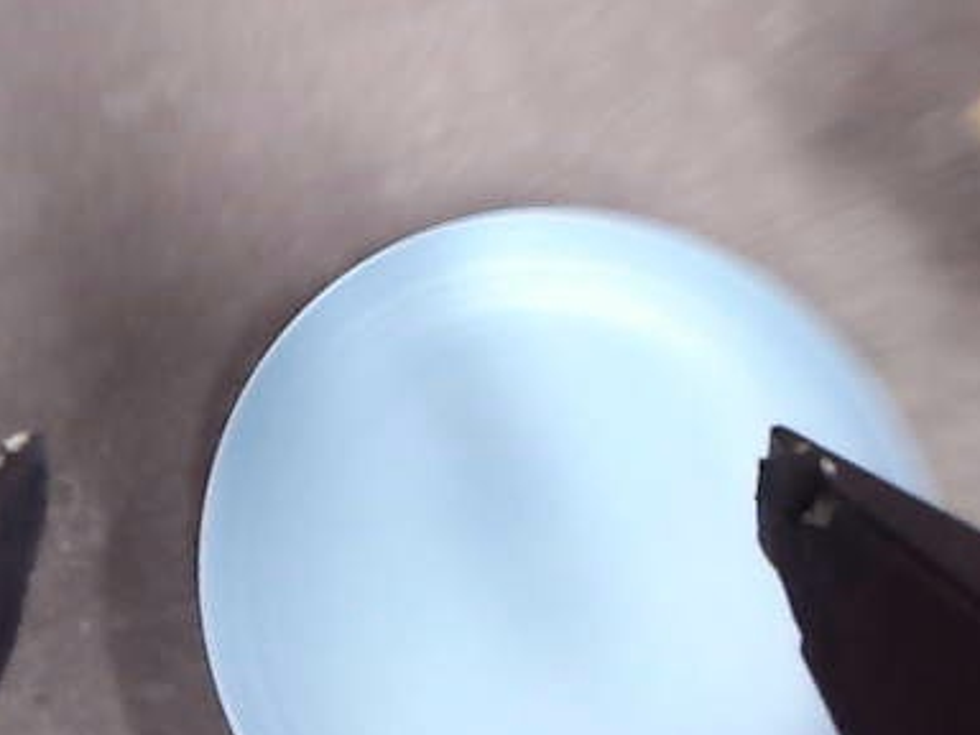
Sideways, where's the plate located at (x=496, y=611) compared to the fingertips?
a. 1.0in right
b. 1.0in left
a
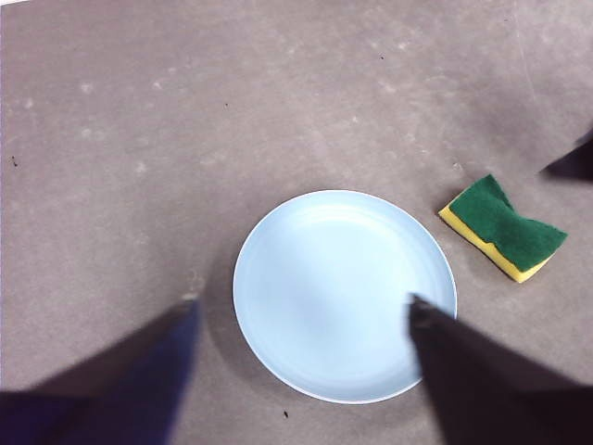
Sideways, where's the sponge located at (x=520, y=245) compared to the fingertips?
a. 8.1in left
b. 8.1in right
b
